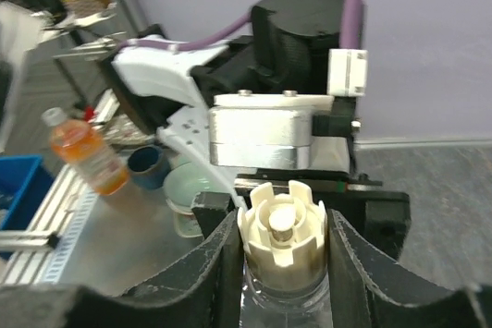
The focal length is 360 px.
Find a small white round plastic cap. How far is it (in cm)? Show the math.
Position in the image: (284, 225)
Endpoints: (282, 194), (282, 290)
Span in pixels = 290 - 194 = 96 px
Actual span: about 3.4 cm
Distance = focal length * actual span / span in pixels = 360 * 3.4 / 96 = 12.8 cm
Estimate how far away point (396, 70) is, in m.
0.68
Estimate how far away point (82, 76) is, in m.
2.31
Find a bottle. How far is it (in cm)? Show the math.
Position in the image: (78, 144)
Endpoints: (45, 111), (121, 187)
Span in pixels = sqrt((121 - 45)^2 + (187 - 111)^2) = 107 px
Actual span: about 20.3 cm
Distance = focal length * actual span / span in pixels = 360 * 20.3 / 107 = 68.3 cm
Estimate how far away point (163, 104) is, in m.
0.46
